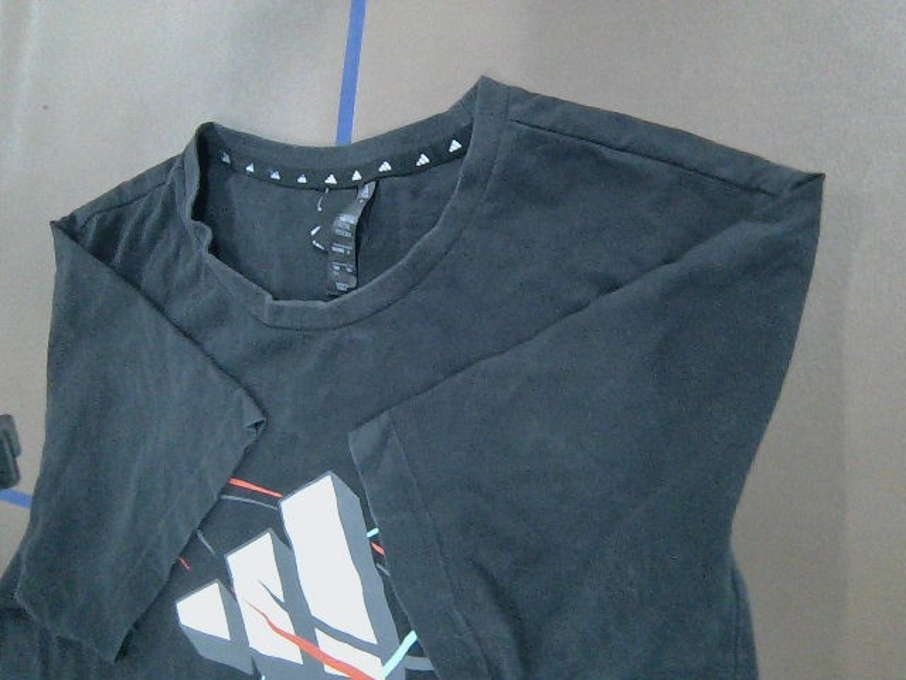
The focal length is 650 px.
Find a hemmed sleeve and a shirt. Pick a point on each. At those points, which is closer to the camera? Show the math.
Hemmed sleeve: pixel (555, 489), depth ≈ 28.5 cm
Shirt: pixel (414, 397), depth ≈ 32.1 cm
Compare the depths: 28.5 < 32.1
Answer: hemmed sleeve
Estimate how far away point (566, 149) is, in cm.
29.5
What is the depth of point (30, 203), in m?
0.479
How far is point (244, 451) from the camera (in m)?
0.368
